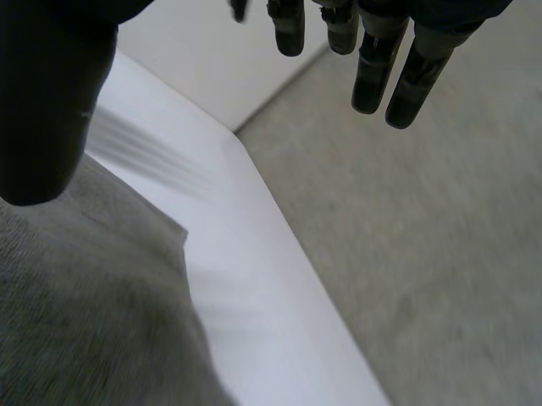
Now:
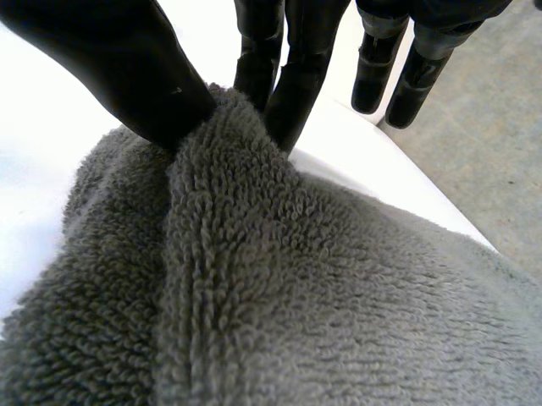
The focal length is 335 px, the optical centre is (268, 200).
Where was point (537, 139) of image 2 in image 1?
[355, 172]
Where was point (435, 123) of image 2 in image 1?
[284, 140]
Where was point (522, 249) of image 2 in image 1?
[330, 267]
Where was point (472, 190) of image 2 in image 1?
[302, 210]
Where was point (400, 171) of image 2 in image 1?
[235, 186]
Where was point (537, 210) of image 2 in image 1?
[346, 234]
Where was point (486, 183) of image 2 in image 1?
[314, 205]
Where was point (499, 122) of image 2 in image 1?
[331, 151]
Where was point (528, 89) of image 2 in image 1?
[355, 126]
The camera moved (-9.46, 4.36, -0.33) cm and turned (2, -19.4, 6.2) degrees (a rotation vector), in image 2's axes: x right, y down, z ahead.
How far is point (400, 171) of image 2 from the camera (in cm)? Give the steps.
In image 1: (235, 186)
Lens distortion: small
Corrected for the turn = (235, 186) rotated by (-2, 19.4, -6.2) degrees = (349, 195)
Parallax in x = 349 - 400 = -51 px
Pixels from centre = 349 - 268 = 81 px
Depth = (focal length × move right - pixels from centre × move ahead) / parallax = (335 × (-9.46) - 81 × (-0.33)) / (-51) = (-3169.1 - (-26.73)) / (-51) = -3142.37 / (-51) = 61.6 cm
